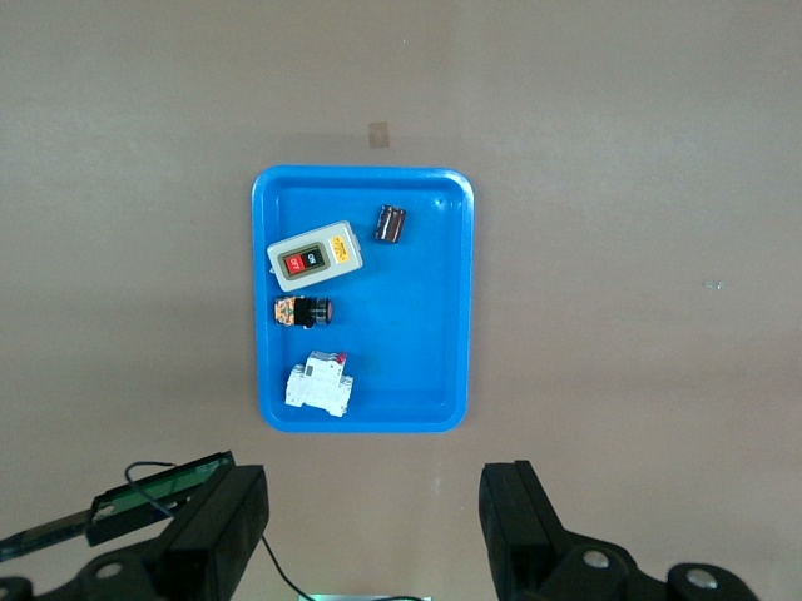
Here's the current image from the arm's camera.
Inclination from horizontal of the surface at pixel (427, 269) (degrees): 0 deg
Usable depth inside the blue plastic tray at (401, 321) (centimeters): 3.1cm
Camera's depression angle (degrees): 80 deg
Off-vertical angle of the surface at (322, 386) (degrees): 82 deg
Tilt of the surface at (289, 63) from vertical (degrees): 90 deg
